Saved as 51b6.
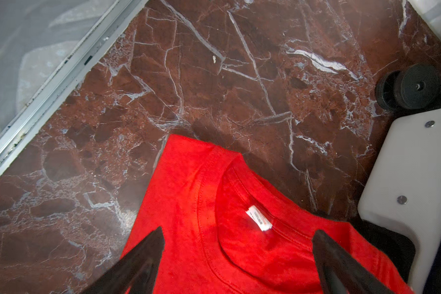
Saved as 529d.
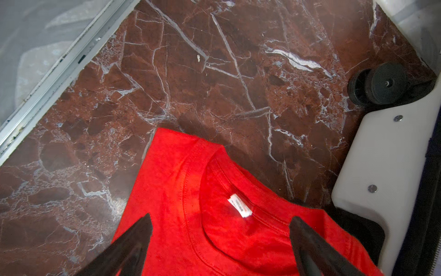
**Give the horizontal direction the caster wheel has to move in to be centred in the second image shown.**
left

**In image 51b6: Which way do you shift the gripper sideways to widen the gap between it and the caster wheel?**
left

